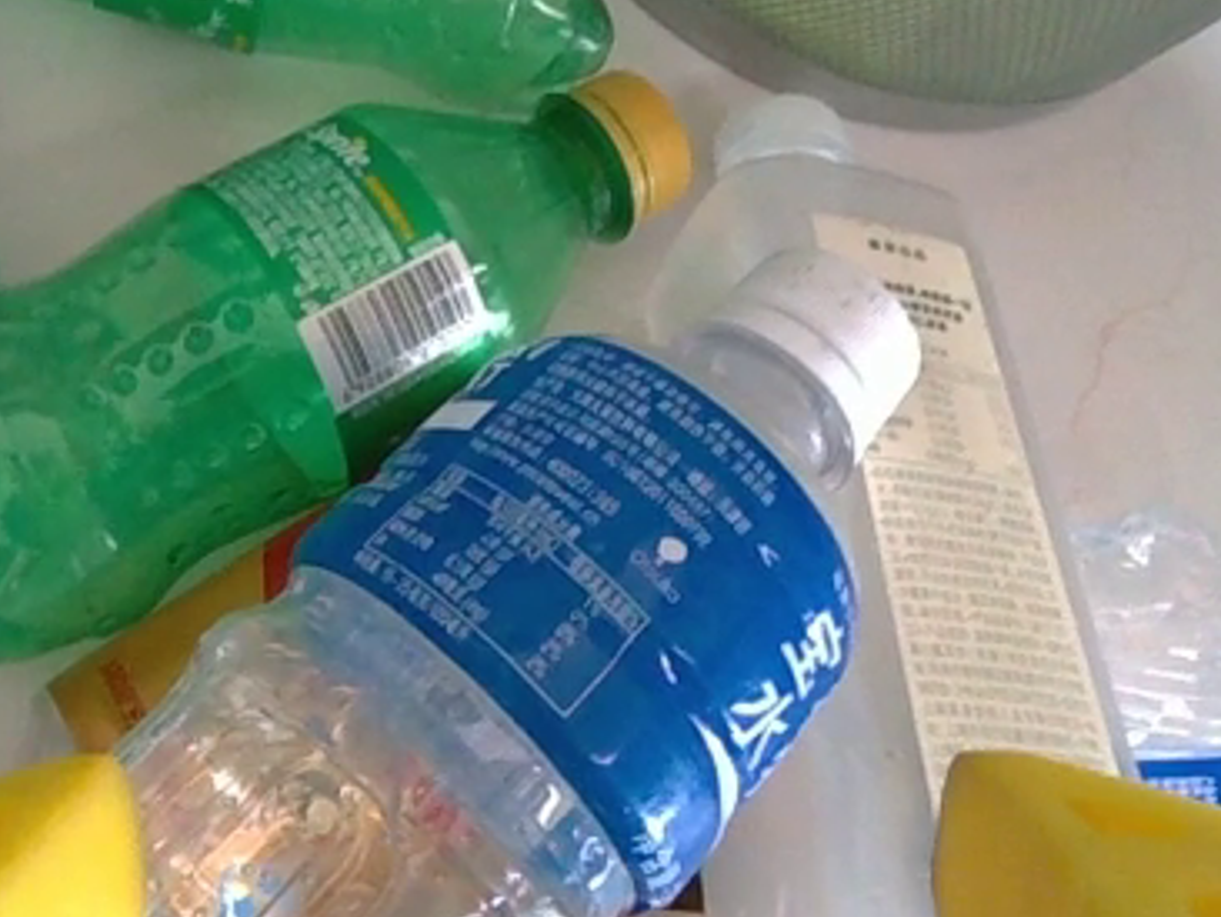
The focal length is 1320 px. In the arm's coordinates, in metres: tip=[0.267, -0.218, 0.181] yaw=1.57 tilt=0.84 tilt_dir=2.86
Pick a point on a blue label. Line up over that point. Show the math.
Blue label: at (582, 641)
Going straight down, the gripper lands at: (388, 821)
Gap right in the picture ≈ 0.019 m
Gap up in the picture ≈ 0.019 m
Picture right, in the arm's axes = (cos(yaw), sin(yaw)) = (cos(1.57), sin(1.57)) = (0.001, 1.000)
Picture up, in the arm's axes = (-sin(yaw), cos(yaw)) = (-1.000, 0.001)
Move = gap right * picture right + gap up * picture up = 0.019 * (0.001, 1.000) + 0.019 * (-1.000, 0.001) = (-0.019, 0.019) m
Goal = tip + move = (0.267, -0.218) + (-0.019, 0.019) = (0.248, -0.199) m
Distance to move = sqrt((-0.019)^2 + 0.019^2) = 0.027 m
Lined up before moving (within 0.02 m)? 0.027 >= 0.02, so no
